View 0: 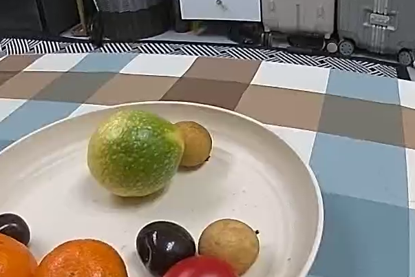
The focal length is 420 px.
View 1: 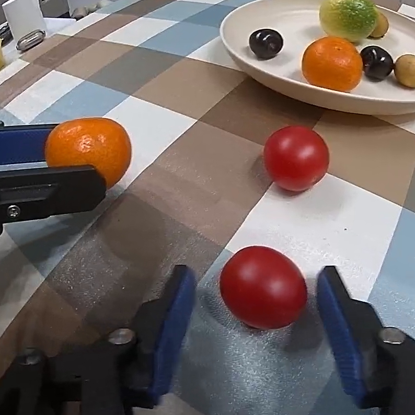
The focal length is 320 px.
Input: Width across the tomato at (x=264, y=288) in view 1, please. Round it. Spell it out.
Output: Three centimetres
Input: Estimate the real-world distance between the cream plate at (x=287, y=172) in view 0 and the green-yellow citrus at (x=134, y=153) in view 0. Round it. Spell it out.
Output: Eight centimetres
